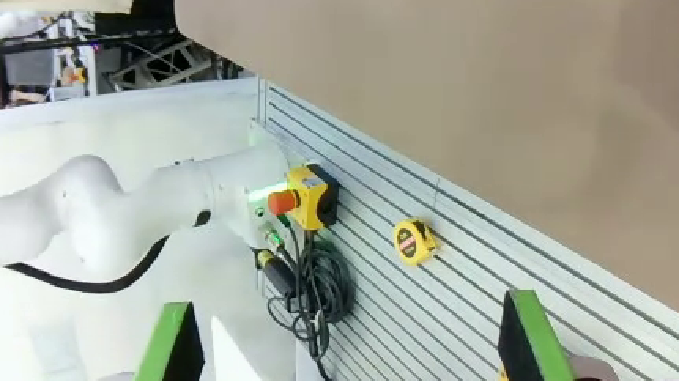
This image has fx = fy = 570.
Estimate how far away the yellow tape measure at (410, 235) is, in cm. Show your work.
Physical size ≈ 5.8 cm
Opposite edges: (403, 221), (423, 260)
Size in pixels = √((423 − 403)² + (260 − 221)²) = 44 px
Distance = focal length × physical size / size in pixels = 570 × 5.8 / 44 = 75.1 cm
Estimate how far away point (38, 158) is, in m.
1.759
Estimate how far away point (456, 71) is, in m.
0.451
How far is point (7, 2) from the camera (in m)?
1.606
